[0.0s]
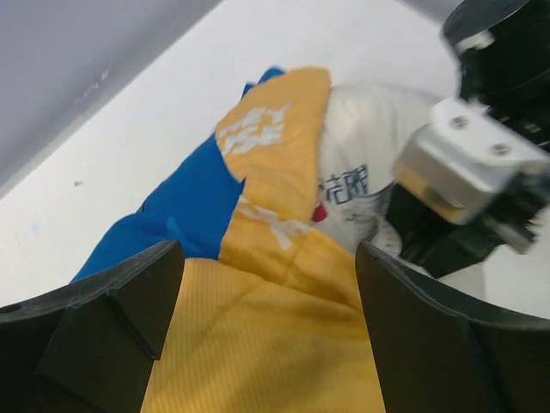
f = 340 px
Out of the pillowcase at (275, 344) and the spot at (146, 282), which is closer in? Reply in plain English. That would be the spot at (146, 282).
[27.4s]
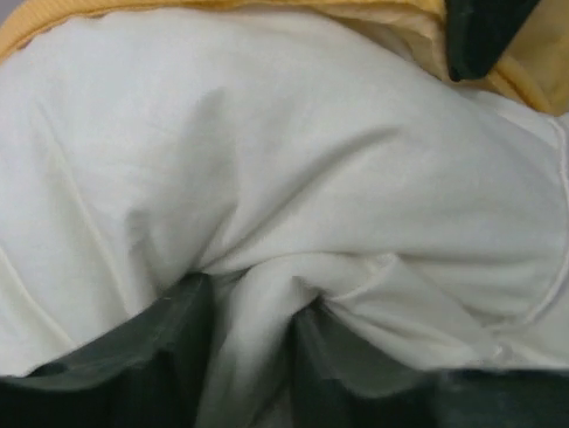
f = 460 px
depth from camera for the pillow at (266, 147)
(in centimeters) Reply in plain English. About 11.4 centimeters from the camera.
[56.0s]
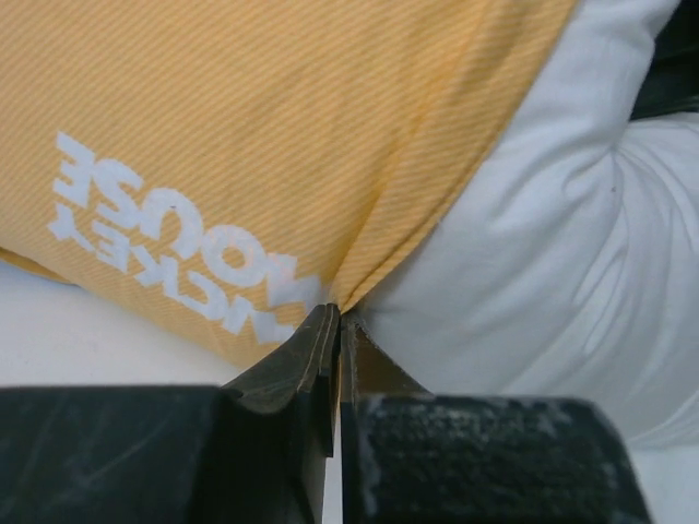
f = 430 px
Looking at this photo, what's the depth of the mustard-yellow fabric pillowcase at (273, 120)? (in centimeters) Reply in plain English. I'd estimate 12.5 centimeters.
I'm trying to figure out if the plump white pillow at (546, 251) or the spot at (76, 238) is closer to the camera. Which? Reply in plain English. The plump white pillow at (546, 251), I think.
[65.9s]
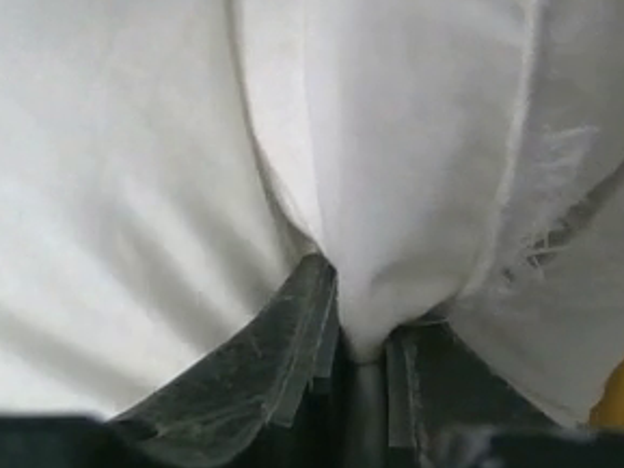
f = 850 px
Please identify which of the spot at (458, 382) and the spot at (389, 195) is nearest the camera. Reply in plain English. Looks like the spot at (458, 382).
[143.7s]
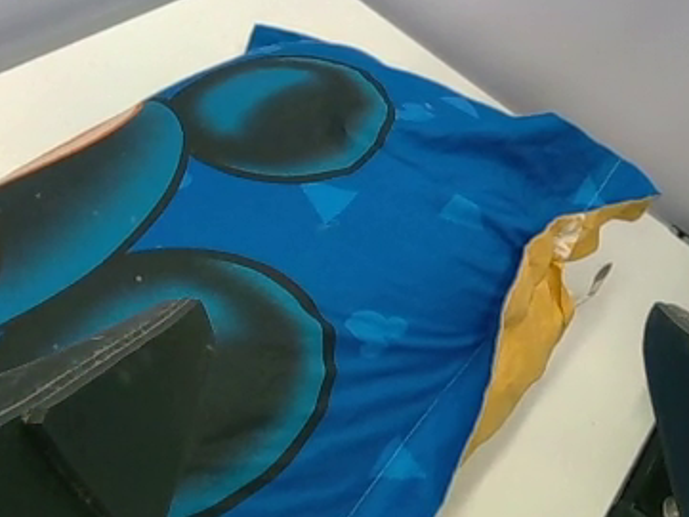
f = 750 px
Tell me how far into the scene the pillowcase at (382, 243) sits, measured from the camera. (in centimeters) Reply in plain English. Around 45.2 centimeters.
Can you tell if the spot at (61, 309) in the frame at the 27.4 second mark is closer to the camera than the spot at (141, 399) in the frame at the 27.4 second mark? No.
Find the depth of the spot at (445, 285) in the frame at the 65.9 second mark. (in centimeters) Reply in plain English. About 12.0 centimeters from the camera.
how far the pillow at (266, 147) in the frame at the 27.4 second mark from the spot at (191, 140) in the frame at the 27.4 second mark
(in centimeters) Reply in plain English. 1.9 centimeters or so.
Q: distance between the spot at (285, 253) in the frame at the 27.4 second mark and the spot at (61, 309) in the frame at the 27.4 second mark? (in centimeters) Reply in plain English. That's roughly 6.0 centimeters.
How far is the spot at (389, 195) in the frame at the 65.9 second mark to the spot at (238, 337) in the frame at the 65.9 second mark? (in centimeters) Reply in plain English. roughly 2.9 centimeters
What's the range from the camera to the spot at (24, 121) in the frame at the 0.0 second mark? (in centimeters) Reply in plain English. The camera is 47.0 centimeters from the spot at (24, 121) in the frame at the 0.0 second mark.
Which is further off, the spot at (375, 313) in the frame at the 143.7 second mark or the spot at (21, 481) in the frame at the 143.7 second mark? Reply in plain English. The spot at (375, 313) in the frame at the 143.7 second mark is further.
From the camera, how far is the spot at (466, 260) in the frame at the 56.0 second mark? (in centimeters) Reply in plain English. 12.9 centimeters.
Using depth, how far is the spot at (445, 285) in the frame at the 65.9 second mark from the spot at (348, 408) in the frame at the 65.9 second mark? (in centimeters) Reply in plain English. approx 2.6 centimeters
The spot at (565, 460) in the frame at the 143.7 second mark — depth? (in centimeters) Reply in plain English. Close to 65.4 centimeters.
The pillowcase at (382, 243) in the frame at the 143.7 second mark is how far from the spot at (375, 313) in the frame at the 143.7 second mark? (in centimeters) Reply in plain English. ~4.6 centimeters
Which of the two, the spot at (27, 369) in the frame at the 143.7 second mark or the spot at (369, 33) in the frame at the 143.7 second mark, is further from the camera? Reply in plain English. That would be the spot at (369, 33) in the frame at the 143.7 second mark.
